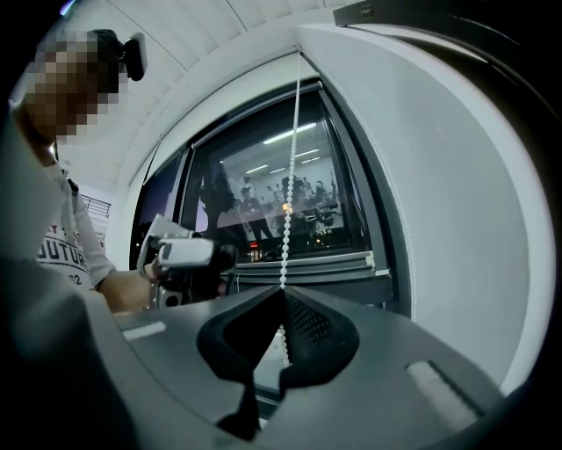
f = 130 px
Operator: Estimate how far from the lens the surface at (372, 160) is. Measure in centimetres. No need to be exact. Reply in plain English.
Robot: Measured from the camera, the surface at (372, 160) is 29 centimetres away.
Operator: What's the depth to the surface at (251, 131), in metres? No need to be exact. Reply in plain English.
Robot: Seen from the camera, the surface at (251, 131) lies at a depth of 0.55 metres.
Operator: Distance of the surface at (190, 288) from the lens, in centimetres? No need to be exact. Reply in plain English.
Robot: The range from the camera to the surface at (190, 288) is 16 centimetres.
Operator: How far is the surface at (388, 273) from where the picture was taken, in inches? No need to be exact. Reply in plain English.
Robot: The surface at (388, 273) is at a depth of 10 inches.
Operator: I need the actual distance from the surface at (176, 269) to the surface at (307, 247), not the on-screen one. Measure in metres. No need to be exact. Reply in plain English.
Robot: The real-world distance between the surface at (176, 269) and the surface at (307, 247) is approximately 0.30 metres.
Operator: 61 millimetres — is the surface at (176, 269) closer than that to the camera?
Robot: no
